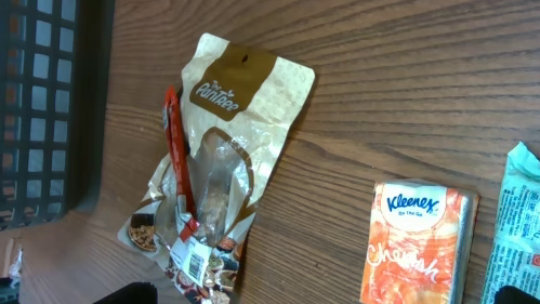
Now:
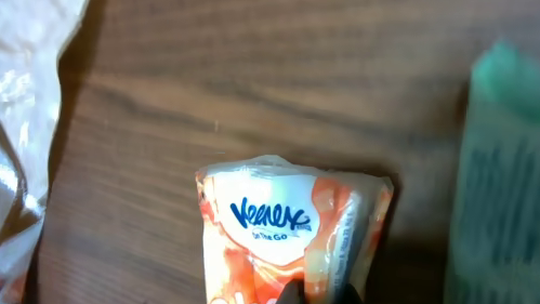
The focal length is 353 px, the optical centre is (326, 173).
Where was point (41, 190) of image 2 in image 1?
[259, 195]
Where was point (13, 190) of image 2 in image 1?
[245, 194]
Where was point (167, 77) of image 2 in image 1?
[345, 139]
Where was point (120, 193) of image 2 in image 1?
[309, 199]
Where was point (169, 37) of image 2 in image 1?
[349, 119]
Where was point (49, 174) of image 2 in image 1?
[266, 186]
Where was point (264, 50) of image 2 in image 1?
[403, 131]
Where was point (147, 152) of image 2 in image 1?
[329, 178]
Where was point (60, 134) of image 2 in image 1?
[276, 164]
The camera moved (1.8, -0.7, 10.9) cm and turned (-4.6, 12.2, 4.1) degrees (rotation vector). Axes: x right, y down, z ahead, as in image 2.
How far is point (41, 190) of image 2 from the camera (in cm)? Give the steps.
Same point in image 1: (259, 195)
Lens distortion: small
With the camera's turn undone = (259, 195) rotated by (4.6, -12.2, -4.1) degrees = (178, 175)
Parallax in x = 178 - 41 = 137 px
Pixels from centre = 178 - 326 = -148 px
Depth = (focal length × move right - pixels from centre × move ahead) / parallax = (353 × 1.8 - (-148) × 10.9) / 137 = (635.4 - (-1613.2)) / 137 = 2248.6 / 137 = 16.4 cm
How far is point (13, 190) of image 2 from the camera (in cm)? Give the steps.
Same point in image 1: (245, 194)
Lens distortion: small
With the camera's turn undone = (245, 194) rotated by (4.6, -12.2, -4.1) degrees = (162, 175)
Parallax in x = 162 - 13 = 149 px
Pixels from centre = 162 - 326 = -164 px
Depth = (focal length × move right - pixels from centre × move ahead) / parallax = (353 × 1.8 - (-164) × 10.9) / 149 = (635.4 - (-1787.6)) / 149 = 2423 / 149 = 16.3 cm
